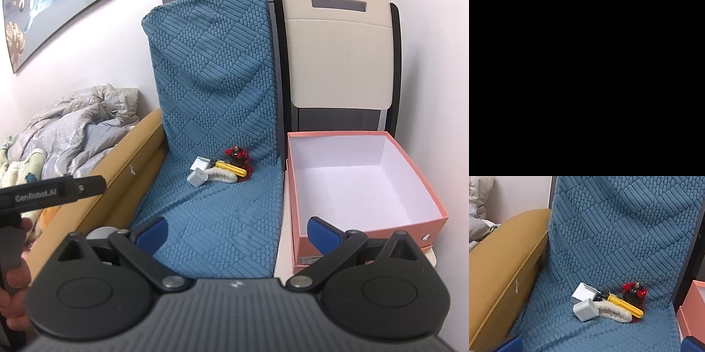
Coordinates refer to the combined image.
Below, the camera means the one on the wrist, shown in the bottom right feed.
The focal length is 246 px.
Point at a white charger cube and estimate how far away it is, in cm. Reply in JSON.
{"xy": [584, 310], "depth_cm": 54.2}
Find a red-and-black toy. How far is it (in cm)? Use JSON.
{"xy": [634, 293], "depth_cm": 57.9}
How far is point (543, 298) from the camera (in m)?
0.566
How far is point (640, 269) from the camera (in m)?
0.607
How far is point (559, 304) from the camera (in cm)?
59.3
